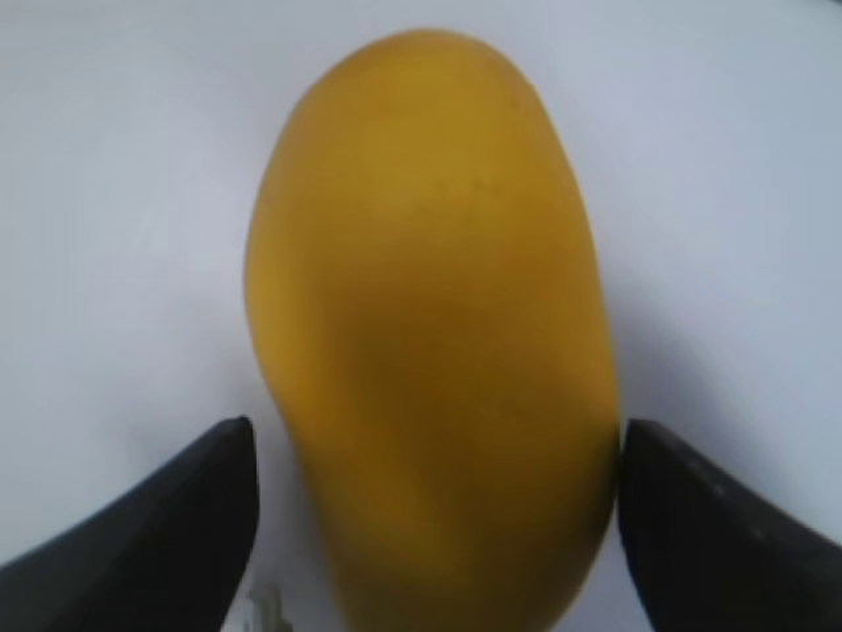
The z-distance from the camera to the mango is 3.8 inches.
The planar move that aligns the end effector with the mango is 0.1 inches left and 1.5 inches up.
